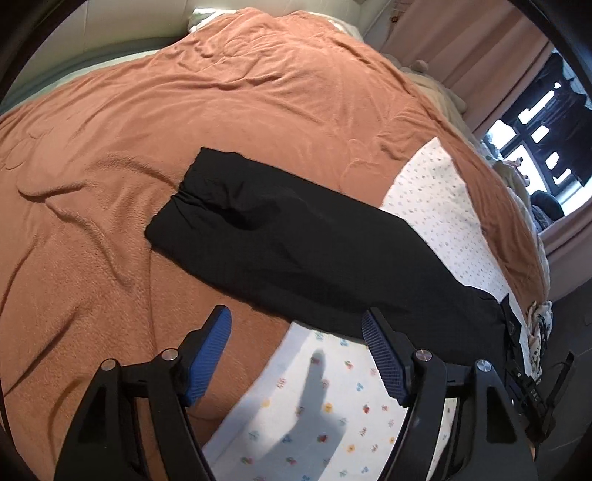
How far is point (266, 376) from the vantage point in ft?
0.38

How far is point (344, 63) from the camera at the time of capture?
340 mm

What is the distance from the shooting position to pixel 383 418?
0.13 m

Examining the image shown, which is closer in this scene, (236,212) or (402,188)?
(236,212)

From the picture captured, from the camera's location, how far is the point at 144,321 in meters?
0.10

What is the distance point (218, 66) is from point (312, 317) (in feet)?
1.22

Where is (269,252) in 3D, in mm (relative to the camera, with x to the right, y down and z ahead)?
(-16, 1, 145)

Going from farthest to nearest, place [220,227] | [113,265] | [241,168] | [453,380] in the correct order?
[241,168] → [220,227] → [113,265] → [453,380]

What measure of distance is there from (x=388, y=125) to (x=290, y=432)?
50.8cm

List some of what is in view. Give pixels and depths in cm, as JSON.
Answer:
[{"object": "orange blanket", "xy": [258, 93], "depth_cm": 27.6}, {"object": "bed", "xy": [110, 155], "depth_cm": 12.0}]

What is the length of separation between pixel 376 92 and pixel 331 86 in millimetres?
127

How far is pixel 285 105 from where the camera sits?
0.948ft

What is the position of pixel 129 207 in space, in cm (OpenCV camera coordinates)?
(-10.9, -2.9, 12.1)

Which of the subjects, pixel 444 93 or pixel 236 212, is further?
pixel 444 93

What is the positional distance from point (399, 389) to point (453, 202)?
0.55m

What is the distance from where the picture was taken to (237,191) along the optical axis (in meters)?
0.15

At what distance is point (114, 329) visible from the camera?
0.09m

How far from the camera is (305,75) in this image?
313 mm
